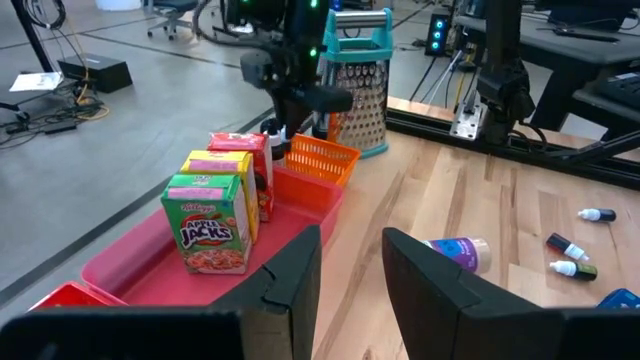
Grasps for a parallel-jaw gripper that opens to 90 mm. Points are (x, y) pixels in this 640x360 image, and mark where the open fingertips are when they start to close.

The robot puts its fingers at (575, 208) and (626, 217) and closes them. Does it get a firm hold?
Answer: No

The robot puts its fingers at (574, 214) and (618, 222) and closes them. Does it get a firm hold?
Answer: Yes

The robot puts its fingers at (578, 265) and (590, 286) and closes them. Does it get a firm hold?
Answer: Yes

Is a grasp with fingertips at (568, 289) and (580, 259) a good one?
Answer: No

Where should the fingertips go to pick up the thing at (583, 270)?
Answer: [[544, 266], [598, 279]]

